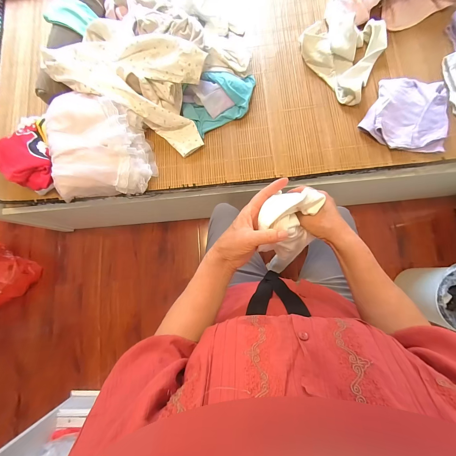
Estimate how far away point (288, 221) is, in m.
0.36
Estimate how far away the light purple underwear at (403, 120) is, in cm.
66.8
